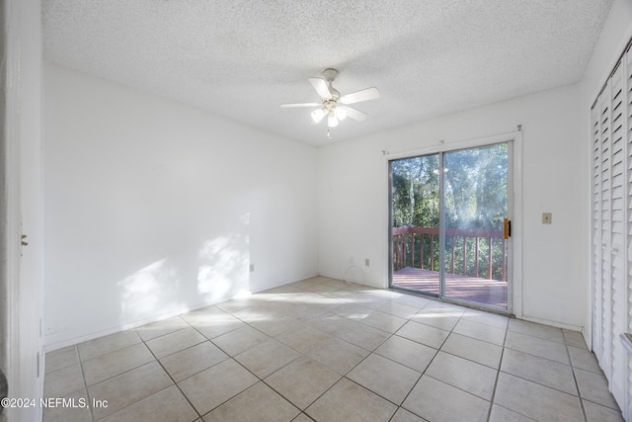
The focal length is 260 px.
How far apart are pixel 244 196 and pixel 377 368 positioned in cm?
264

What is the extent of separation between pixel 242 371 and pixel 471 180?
324cm

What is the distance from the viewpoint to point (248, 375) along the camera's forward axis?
187 cm

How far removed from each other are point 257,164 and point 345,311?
2.35 meters

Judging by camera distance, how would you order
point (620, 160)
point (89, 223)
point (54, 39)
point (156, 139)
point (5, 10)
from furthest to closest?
point (156, 139) → point (89, 223) → point (54, 39) → point (620, 160) → point (5, 10)

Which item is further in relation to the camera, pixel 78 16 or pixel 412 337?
pixel 412 337

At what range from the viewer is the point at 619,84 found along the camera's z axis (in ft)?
5.04

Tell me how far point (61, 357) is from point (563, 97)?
16.7 feet

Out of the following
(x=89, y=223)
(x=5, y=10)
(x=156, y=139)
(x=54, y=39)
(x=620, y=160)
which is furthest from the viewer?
(x=156, y=139)

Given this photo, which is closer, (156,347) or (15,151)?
(15,151)

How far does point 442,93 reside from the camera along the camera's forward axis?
273cm

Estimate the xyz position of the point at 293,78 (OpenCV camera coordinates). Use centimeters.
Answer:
(-21, -125, 243)

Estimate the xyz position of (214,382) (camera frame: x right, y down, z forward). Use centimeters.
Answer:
(-71, 120, 179)

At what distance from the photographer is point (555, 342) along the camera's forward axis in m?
2.29

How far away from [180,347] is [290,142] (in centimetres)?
318

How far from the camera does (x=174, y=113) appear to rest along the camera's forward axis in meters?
2.91

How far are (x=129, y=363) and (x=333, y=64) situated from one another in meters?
2.94

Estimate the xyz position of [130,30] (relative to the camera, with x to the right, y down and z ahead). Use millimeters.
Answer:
(-1322, -1291, 1828)

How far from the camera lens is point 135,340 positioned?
235cm

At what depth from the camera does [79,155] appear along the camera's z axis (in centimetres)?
229

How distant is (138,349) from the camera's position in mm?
2205

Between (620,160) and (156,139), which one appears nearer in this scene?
(620,160)

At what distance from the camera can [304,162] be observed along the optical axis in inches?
177
